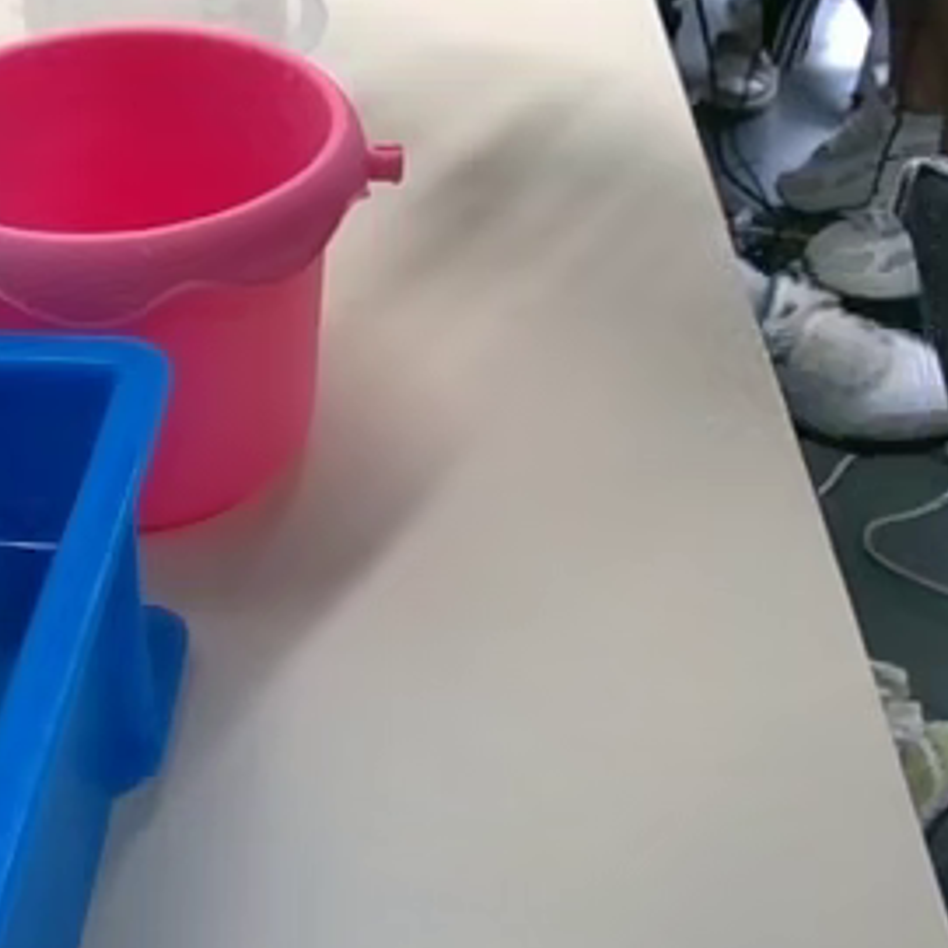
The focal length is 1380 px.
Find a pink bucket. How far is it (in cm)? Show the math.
Position in the image: (173, 169)
Edge pixels: (34, 42), (314, 391)
Size in the image = √((314 − 34)² + (391 − 42)²) = 447 px
Real size ≈ 11.1 cm
Distance from the camera = focal length × real size / size in the image = 1380 × 11.1 / 447 = 34.3 cm
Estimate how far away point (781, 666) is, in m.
0.297
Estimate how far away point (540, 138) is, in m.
0.466
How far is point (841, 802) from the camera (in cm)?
26.8
